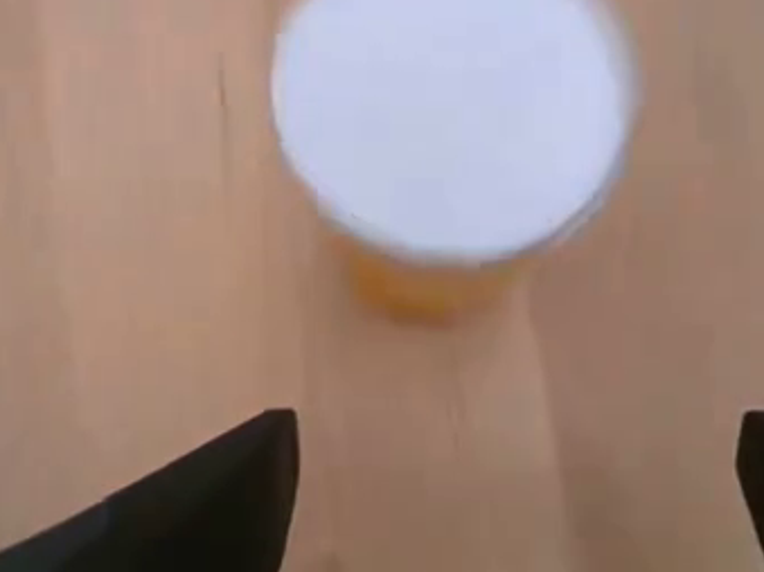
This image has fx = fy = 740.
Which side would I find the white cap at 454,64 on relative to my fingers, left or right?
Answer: Left
